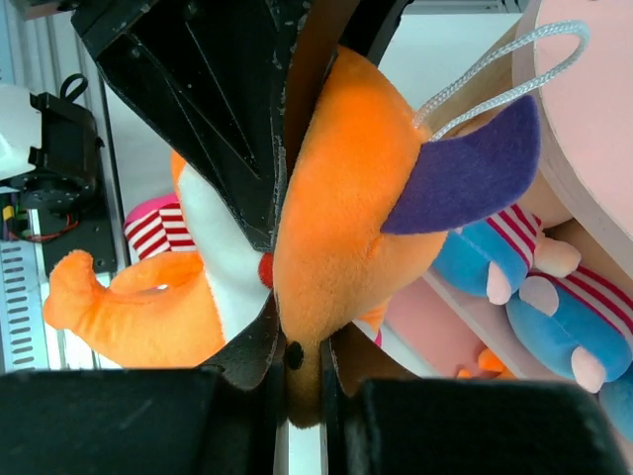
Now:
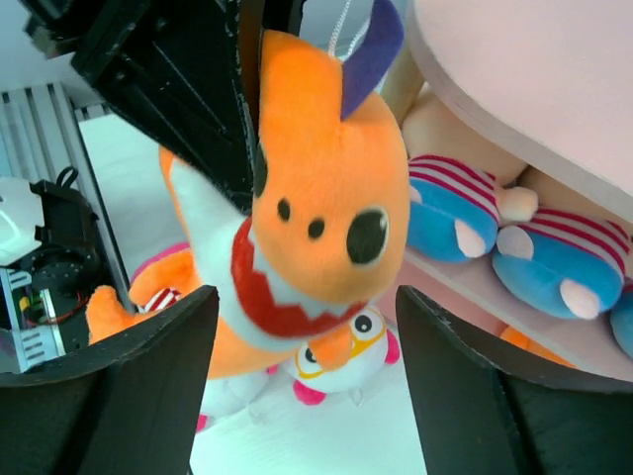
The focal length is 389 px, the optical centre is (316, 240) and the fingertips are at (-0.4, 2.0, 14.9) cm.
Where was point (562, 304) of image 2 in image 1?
[568, 369]
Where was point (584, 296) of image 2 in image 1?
[592, 368]
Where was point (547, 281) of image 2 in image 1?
[560, 342]
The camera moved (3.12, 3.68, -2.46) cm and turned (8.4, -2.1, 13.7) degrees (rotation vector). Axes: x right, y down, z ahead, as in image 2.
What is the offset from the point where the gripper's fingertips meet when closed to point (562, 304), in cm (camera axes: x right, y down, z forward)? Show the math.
Same point in image 1: (568, 369)
Lens distortion: small
Corrected for the turn = (568, 369) rotated by (-8.4, 2.1, -13.7) degrees = (635, 368)
Disparity in x = 635 - 562 = 73 px
Pixels from centre = 635 - 316 = 319 px
Depth = (focal length * move right - pixels from centre * move ahead) / disparity = (389 * 3.12 - 319 * (-2.46)) / 73 = (1213.68 - (-784.74)) / 73 = 1998.42 / 73 = 27.4 cm
Right of the camera: about 17.6 cm
Down from the camera: about 4.5 cm
From the fingertips = (right, down, depth) - fingertips = (17.6, 4.5, 27.4) - (-0.4, 2.0, 14.9) = (18.0, 2.5, 12.5) cm
Would the fingertips close on that exact spot? no
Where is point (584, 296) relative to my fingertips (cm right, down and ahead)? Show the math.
Same point in image 1: (592, 368)
Lens distortion: small
Corrected for the turn = (592, 368) rotated by (-8.4, 2.1, -13.7) degrees = (660, 361)
Disparity in x = 660 - 584 = 76 px
Pixels from centre = 660 - 316 = 344 px
Depth = (focal length * move right - pixels from centre * move ahead) / disparity = (389 * 3.12 - 344 * (-2.46)) / 76 = (1213.68 - (-846.24)) / 76 = 2059.92 / 76 = 27.1 cm
Right of the camera: about 18.9 cm
Down from the camera: about 3.9 cm
From the fingertips = (right, down, depth) - fingertips = (18.9, 3.9, 27.1) - (-0.4, 2.0, 14.9) = (19.3, 1.9, 12.2) cm
Would the fingertips close on that exact spot? no
